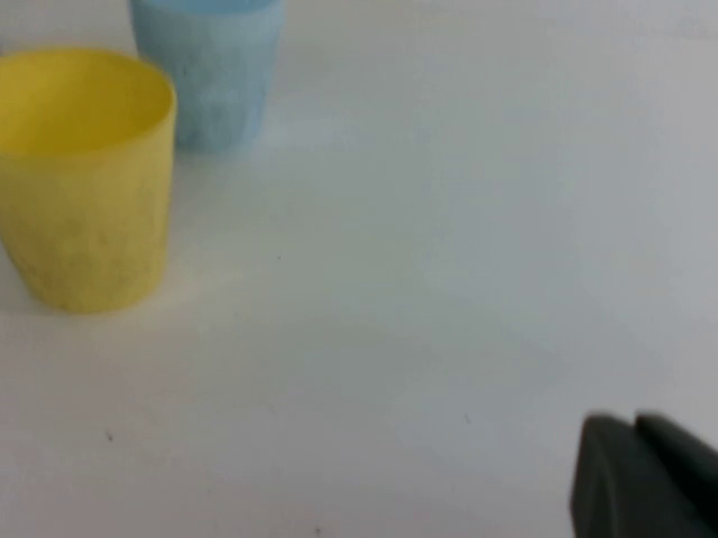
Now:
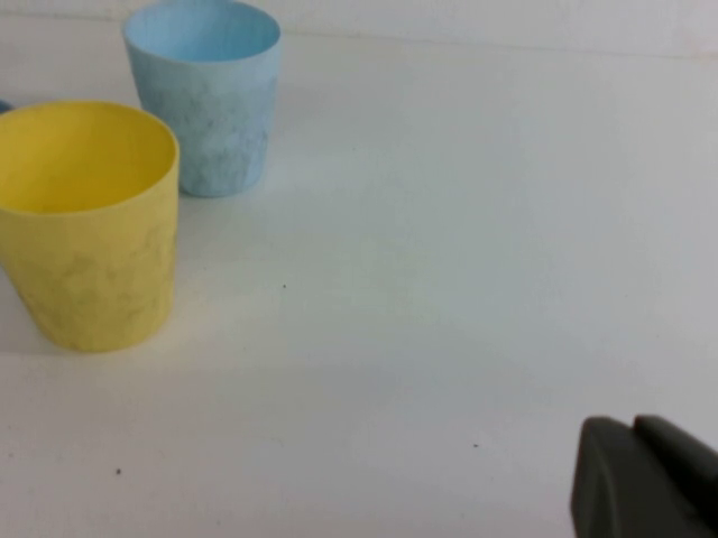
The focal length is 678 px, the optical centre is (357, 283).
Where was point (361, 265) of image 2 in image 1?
[357, 230]
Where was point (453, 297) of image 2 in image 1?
[448, 266]
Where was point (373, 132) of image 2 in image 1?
[374, 96]
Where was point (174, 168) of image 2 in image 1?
[170, 117]
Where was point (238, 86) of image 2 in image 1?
[238, 40]
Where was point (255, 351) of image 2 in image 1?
[246, 311]
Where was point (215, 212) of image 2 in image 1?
[211, 170]
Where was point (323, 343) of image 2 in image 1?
[315, 307]
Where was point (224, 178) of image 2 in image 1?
[221, 136]
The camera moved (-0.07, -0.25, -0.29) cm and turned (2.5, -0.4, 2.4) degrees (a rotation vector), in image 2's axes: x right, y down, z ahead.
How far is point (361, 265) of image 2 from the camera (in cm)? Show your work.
Match in image 1: (357, 230)
Lens distortion: small
Corrected for the turn = (357, 230) rotated by (-2.5, 0.4, -2.4) degrees = (360, 260)
Disparity in y = 260 - 265 = -5 px, too small to triangulate
Estimated depth ~ 35.5 cm
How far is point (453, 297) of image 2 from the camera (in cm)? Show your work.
Match in image 1: (448, 266)
Lens distortion: small
Corrected for the turn = (448, 266) rotated by (-2.5, 0.4, -2.4) degrees = (453, 292)
Disparity in y = 292 - 297 = -5 px, too small to triangulate
Estimated depth ~ 34.4 cm
